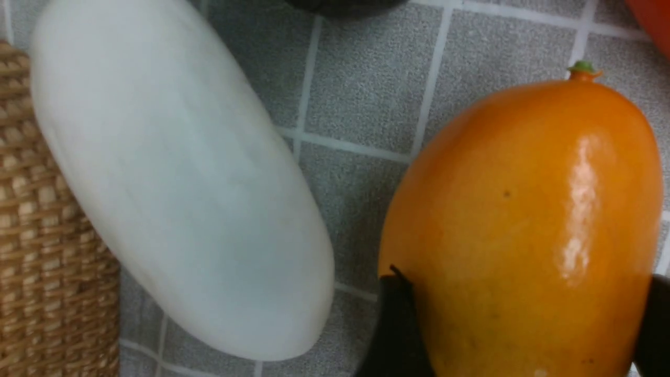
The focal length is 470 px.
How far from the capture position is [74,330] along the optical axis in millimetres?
168

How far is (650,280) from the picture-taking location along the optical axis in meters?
0.110

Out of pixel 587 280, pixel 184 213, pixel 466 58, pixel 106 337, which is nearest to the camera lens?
pixel 587 280

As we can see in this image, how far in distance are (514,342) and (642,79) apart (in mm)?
86

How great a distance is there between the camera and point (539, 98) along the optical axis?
10.5 cm

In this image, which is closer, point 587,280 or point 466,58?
point 587,280

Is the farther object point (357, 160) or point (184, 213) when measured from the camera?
point (357, 160)

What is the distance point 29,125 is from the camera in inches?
5.86

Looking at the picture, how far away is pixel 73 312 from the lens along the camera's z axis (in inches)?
6.55

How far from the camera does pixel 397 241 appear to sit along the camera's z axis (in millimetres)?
118

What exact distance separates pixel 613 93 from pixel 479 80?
1.64 inches

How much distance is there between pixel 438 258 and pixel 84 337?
0.452 feet

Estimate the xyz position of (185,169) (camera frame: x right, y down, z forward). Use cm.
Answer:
(-3.8, -0.6, 11.9)

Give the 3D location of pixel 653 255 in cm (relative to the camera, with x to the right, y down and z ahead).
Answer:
(7.2, 1.4, 10.8)

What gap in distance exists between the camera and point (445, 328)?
10.4cm

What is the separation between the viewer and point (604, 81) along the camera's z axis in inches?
5.30

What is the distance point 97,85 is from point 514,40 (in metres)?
0.114

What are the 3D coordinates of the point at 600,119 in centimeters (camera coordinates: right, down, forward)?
(5.5, -1.6, 10.0)

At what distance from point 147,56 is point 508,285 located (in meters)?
0.099

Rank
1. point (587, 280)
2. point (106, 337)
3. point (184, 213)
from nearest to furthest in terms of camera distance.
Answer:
point (587, 280), point (184, 213), point (106, 337)

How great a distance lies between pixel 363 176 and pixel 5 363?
12.5 centimetres

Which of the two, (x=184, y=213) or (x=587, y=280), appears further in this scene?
(x=184, y=213)

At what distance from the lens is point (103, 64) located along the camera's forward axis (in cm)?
11.5
